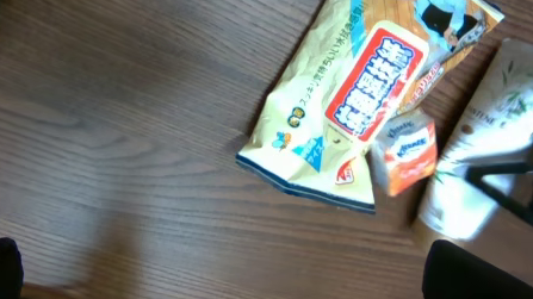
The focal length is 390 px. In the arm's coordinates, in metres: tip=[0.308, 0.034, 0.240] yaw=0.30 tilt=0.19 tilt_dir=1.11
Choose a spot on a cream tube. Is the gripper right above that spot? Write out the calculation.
Cream tube: pixel (530, 73)
Where the gripper would land: (179, 71)
Gap right in the image ≈ 0.312 m
Gap up in the image ≈ 0.001 m
Image right, in the arm's axes = (cos(yaw), sin(yaw)) = (cos(0.30), sin(0.30)) = (0.955, 0.296)
Image up, in the arm's axes = (-sin(yaw), cos(yaw)) = (-0.296, 0.955)
Move = gap right × image right + gap up × image up = 0.312 × (0.955, 0.296) + 0.001 × (-0.296, 0.955) = (0.298, 0.093) m
New position = tip + move = (0.308, 0.034) + (0.298, 0.093) = (0.606, 0.127) m
Length of the move = √(0.298² + 0.093²) = 0.312 m
Lined up (within 0.02 m)? 0.312 ≥ 0.02, so no
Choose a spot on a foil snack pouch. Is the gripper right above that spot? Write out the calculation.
Foil snack pouch: pixel (402, 22)
Where the gripper would land: (179, 71)
Gap right in the image ≈ 0.186 m
Gap up in the image ≈ 0.044 m
Image right, in the arm's axes = (cos(yaw), sin(yaw)) = (cos(0.30), sin(0.30)) = (0.955, 0.296)
Image up, in the arm's axes = (-sin(yaw), cos(yaw)) = (-0.296, 0.955)
Move = gap right × image right + gap up × image up = 0.186 × (0.955, 0.296) + 0.044 × (-0.296, 0.955) = (0.165, 0.097) m
New position = tip + move = (0.308, 0.034) + (0.165, 0.097) = (0.473, 0.131) m
Length of the move = √(0.165² + 0.097²) = 0.191 m
Lined up (within 0.02 m)? 0.191 ≥ 0.02, so no
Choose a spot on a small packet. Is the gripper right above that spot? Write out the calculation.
Small packet: pixel (404, 150)
Where the gripper would land: (179, 71)
Gap right in the image ≈ 0.197 m
Gap up in the image ≈ -0.066 m
Image right, in the arm's axes = (cos(yaw), sin(yaw)) = (cos(0.30), sin(0.30)) = (0.955, 0.296)
Image up, in the arm's axes = (-sin(yaw), cos(yaw)) = (-0.296, 0.955)
Move = gap right × image right + gap up × image up = 0.197 × (0.955, 0.296) + (-0.066) × (-0.296, 0.955) = (0.208, -0.005) m
New position = tip + move = (0.308, 0.034) + (0.208, -0.005) = (0.516, 0.029) m
Length of the move = √(0.208² + (-0.005)²) = 0.208 m
Lined up (within 0.02 m)? 0.208 ≥ 0.02, so no
